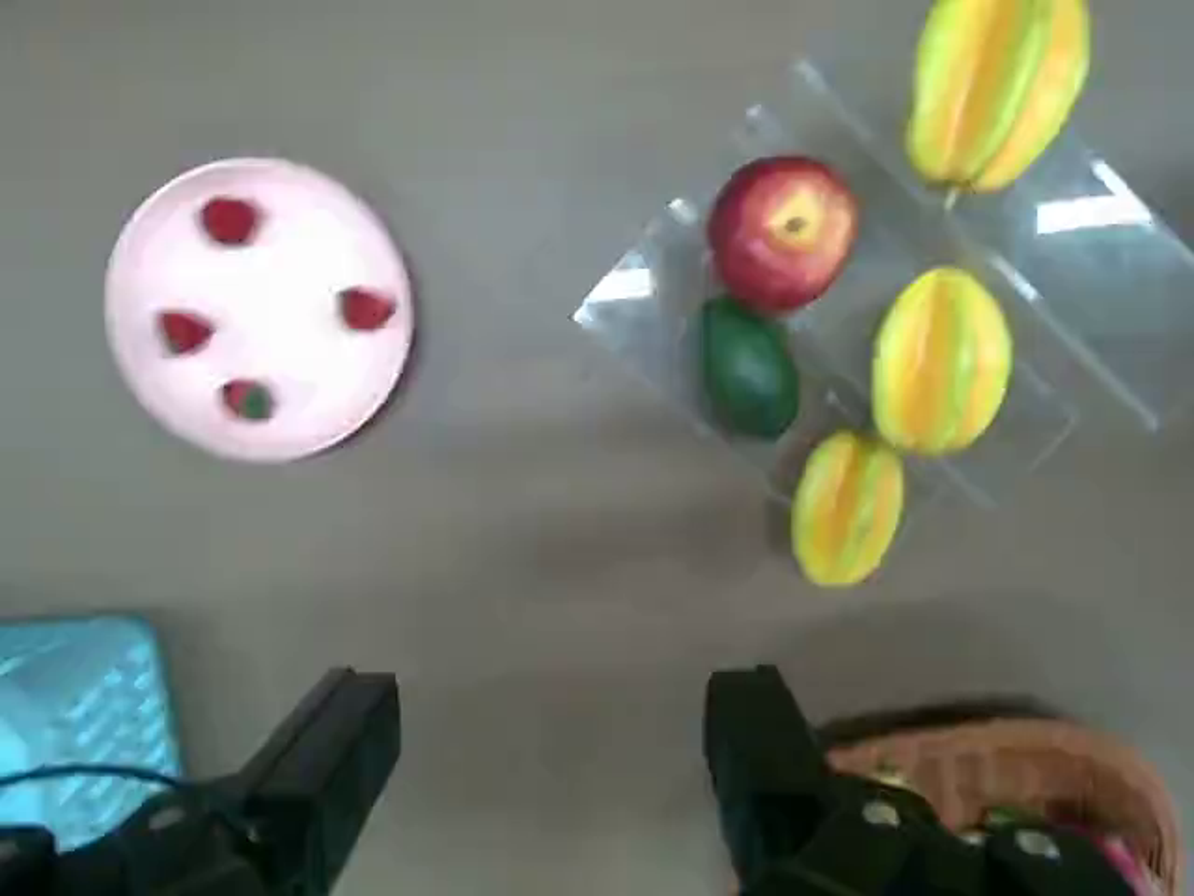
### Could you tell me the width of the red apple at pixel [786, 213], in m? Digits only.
0.071

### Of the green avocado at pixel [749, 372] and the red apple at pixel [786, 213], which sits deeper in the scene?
green avocado

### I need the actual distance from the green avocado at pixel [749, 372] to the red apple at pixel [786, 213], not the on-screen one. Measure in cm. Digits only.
11.2

